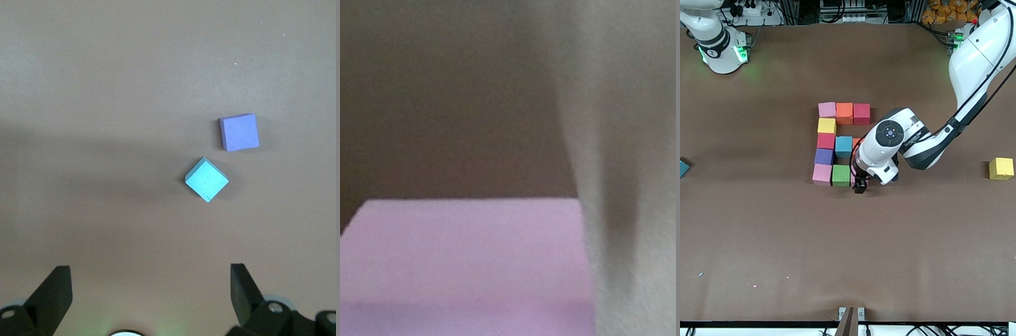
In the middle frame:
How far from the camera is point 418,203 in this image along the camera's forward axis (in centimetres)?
17.7

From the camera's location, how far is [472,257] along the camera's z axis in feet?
0.460

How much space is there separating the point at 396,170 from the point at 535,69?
49 mm

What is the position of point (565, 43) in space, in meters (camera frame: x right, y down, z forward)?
(0.015, -0.032, 0.164)

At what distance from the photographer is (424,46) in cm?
16.6

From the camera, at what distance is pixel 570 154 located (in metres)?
0.173

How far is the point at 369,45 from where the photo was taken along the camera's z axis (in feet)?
0.547

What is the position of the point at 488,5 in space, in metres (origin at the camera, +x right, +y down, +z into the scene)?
(-0.005, -0.041, 0.162)

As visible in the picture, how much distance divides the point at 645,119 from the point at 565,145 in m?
0.023

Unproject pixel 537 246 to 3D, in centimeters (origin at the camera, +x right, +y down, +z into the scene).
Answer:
(0.7, 1.9, 14.6)

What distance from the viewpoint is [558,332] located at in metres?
0.120

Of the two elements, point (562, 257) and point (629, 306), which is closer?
point (562, 257)

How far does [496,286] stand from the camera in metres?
0.125

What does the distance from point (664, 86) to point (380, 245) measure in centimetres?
8.5

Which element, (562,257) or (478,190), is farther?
(478,190)

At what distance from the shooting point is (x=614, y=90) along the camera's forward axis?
16.8 centimetres

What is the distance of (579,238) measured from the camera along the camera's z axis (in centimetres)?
15.1

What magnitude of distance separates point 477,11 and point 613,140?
0.050m

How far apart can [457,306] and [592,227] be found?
0.231 feet
